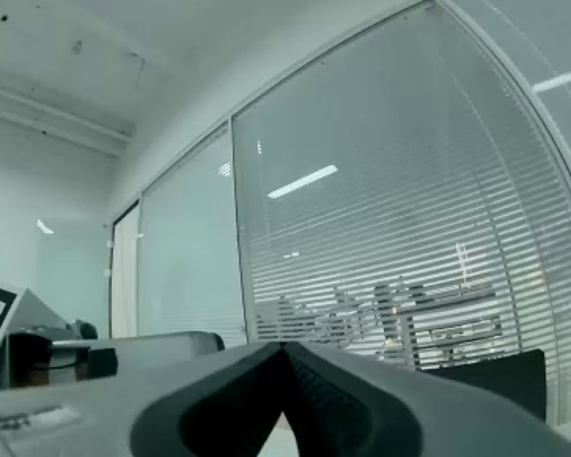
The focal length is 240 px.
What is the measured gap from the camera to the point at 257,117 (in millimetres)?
1128

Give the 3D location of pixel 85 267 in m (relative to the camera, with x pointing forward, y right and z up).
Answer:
(1.955, -2.003, -0.400)

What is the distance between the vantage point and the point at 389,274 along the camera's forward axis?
68.9 centimetres

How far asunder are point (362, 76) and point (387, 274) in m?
0.763

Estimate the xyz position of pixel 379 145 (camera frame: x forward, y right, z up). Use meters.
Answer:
(0.764, 0.327, 0.285)

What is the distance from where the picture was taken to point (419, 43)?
694mm

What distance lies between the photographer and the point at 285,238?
92.8 centimetres

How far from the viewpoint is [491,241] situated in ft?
1.739

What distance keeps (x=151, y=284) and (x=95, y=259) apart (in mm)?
1186

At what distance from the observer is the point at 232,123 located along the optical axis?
1.217 m

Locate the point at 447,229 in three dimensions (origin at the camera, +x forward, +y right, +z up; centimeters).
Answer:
(60.8, 46.7, -0.4)

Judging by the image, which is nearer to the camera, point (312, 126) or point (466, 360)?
point (466, 360)

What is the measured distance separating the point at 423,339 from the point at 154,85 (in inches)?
105.06

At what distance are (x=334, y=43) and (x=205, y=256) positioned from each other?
1204 mm

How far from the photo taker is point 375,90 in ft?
2.595

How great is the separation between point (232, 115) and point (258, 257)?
2.632 feet

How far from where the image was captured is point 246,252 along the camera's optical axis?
102.6cm

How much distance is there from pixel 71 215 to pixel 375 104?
279.0 centimetres

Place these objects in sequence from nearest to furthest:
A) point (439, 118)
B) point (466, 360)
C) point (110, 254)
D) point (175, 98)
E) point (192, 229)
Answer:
point (466, 360), point (439, 118), point (192, 229), point (175, 98), point (110, 254)

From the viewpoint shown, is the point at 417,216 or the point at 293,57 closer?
the point at 417,216

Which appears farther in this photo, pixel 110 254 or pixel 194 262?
pixel 110 254

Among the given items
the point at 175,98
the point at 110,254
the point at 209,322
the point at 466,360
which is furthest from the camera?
the point at 110,254

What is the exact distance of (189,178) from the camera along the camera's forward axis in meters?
1.401
